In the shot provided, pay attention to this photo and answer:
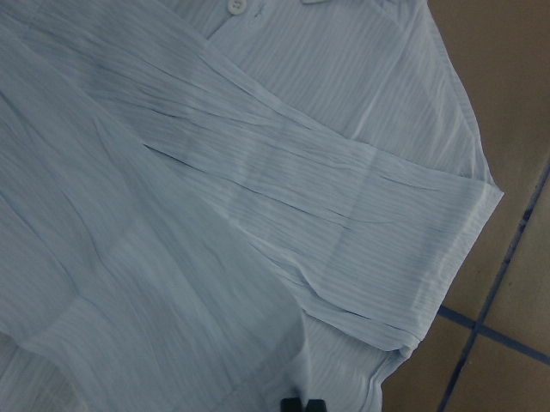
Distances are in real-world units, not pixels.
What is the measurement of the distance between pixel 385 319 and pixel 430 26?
0.25 meters

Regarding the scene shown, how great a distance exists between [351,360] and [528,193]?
0.26 metres

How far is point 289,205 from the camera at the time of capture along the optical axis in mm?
295

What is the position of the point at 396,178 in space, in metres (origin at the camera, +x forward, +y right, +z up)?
(0.339, 0.103, 0.026)

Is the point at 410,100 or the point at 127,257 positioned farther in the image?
the point at 410,100

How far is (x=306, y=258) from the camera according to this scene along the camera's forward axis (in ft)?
1.01

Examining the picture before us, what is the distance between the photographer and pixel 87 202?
8.24 inches

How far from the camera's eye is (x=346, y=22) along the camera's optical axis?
0.30 metres

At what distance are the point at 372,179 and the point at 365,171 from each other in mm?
10

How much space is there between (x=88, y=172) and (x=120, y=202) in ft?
0.08

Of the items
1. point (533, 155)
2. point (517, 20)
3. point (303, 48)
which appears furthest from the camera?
point (533, 155)

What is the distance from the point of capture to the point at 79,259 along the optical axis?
207 millimetres

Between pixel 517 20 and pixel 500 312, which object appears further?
pixel 500 312

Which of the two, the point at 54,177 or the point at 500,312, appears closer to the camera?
the point at 54,177

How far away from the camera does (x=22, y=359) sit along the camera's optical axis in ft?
0.76

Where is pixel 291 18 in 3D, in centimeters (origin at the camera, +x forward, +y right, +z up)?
(27.7, 1.1, 13.2)

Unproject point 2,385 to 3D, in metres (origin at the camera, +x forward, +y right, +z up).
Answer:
(0.230, -0.159, -0.103)

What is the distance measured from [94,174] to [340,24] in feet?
0.67

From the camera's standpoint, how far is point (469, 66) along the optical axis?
14.16 inches

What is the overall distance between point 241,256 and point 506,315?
36.8 centimetres

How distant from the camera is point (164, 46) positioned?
0.24 m

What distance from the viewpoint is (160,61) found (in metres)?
0.24

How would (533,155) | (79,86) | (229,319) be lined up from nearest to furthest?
(229,319) < (79,86) < (533,155)
